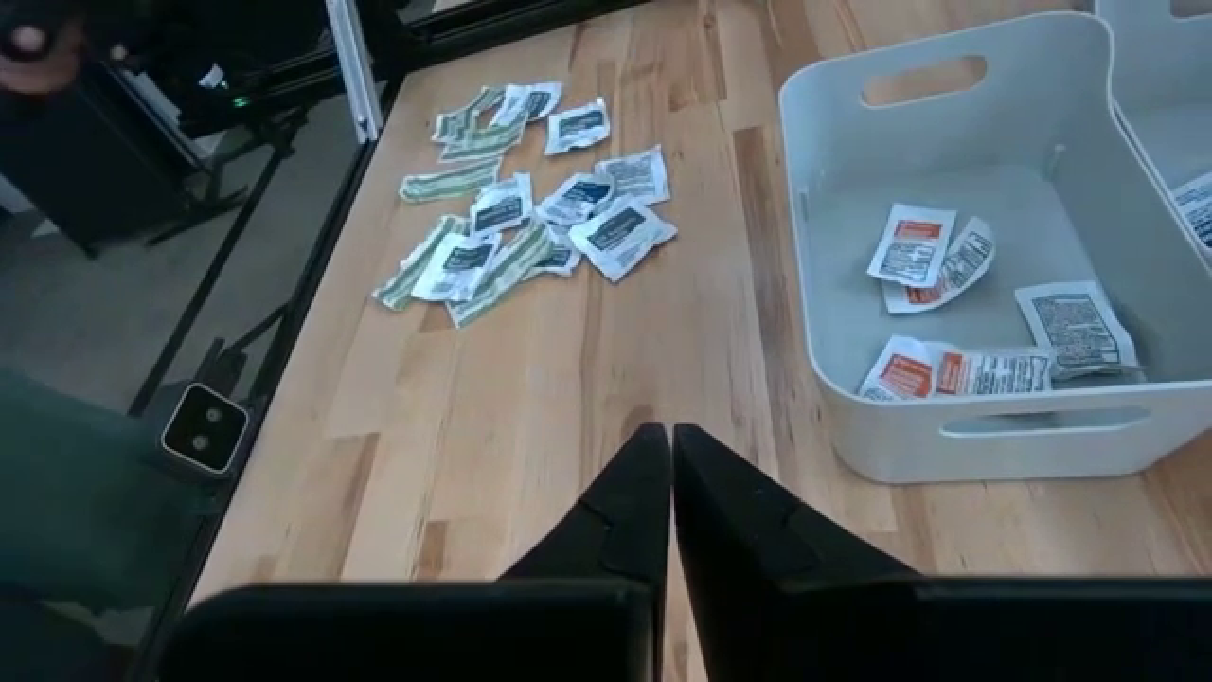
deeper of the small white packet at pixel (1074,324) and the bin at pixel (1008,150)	bin
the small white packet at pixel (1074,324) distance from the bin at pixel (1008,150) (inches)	4
